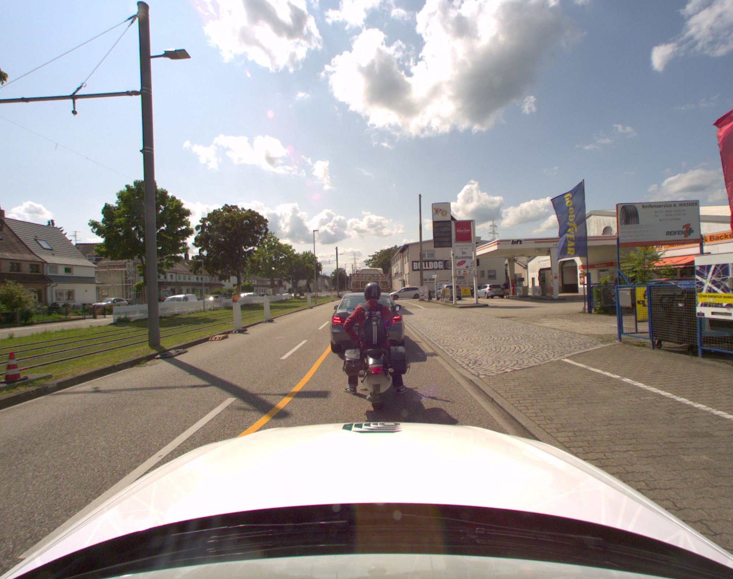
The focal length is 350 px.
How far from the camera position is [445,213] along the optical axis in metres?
25.4

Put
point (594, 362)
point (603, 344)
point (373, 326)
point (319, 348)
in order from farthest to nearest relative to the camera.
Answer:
point (319, 348) > point (603, 344) > point (594, 362) > point (373, 326)

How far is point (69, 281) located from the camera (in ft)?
127

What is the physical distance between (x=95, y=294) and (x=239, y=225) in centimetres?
2507

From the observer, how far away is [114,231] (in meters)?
22.8

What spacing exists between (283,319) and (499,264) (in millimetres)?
48144

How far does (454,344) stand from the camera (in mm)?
9231

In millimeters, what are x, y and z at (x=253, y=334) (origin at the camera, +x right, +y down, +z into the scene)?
(-4264, 1672, 13382)

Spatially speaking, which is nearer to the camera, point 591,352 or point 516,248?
point 591,352

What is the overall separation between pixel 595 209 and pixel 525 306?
1928 centimetres

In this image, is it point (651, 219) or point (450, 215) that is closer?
point (651, 219)

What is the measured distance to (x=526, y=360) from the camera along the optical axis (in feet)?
22.6

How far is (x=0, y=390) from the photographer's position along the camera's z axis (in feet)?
19.1

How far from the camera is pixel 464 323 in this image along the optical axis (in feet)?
44.6

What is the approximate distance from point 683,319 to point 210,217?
41.6 meters

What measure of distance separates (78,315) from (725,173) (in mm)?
44794

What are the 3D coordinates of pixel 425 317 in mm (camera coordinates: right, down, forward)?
(2883, 1362, 17280)

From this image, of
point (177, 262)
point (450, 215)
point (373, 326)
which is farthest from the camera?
point (177, 262)

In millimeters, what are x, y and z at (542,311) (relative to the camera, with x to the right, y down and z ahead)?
(8861, 1118, 17826)

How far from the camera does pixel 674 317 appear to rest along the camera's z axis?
6.75m

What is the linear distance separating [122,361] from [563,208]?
18145mm

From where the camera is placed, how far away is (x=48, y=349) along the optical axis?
11.6m

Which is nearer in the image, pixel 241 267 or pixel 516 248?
pixel 516 248
